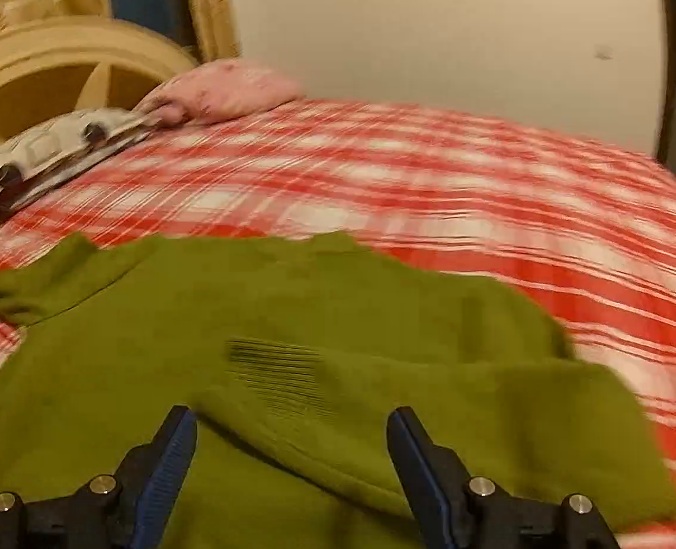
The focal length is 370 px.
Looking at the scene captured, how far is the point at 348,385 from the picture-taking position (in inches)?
7.84

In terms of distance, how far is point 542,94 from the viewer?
1555mm

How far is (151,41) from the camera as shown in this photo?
1.12 m

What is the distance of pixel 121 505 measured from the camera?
0.191ft

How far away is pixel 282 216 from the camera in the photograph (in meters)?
0.42

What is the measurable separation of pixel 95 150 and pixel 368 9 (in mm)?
1411

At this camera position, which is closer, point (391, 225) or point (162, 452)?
point (162, 452)

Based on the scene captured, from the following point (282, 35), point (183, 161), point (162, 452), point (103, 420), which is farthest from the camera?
point (282, 35)

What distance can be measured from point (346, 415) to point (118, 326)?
191 millimetres

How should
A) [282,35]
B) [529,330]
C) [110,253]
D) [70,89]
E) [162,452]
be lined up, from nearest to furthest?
[162,452]
[529,330]
[110,253]
[70,89]
[282,35]

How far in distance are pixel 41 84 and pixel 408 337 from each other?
1.29 m

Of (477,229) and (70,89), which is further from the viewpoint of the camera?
(70,89)

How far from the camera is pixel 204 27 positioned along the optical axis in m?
1.32

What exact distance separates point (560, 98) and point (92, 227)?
2.13 meters

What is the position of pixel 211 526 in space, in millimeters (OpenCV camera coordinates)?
(-57, 117, 133)

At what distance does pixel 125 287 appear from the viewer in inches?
11.61

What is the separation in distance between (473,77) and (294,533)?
77.78 inches

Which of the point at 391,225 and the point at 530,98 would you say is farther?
the point at 530,98

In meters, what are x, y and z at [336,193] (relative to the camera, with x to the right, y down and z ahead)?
(0.000, -0.105, 0.468)

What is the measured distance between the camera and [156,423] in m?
0.18

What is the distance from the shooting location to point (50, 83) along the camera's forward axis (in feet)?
2.58

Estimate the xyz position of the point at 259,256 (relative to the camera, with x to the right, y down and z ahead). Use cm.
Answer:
(-7.5, -1.8, 34.2)

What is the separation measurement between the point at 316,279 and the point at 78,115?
89.9 cm
